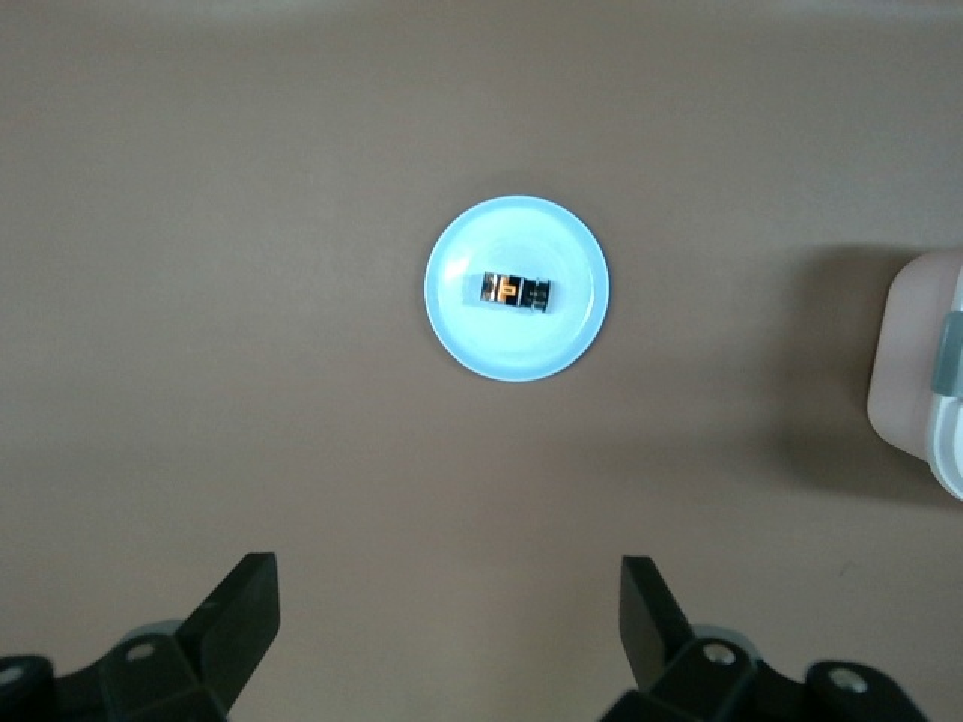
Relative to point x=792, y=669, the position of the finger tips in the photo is higher.
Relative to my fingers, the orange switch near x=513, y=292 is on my right.
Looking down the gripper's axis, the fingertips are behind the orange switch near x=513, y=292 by 16.5in.
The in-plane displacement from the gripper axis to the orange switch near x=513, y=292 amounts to 1.4in to the right and 3.9in up.
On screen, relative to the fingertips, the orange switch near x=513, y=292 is higher.
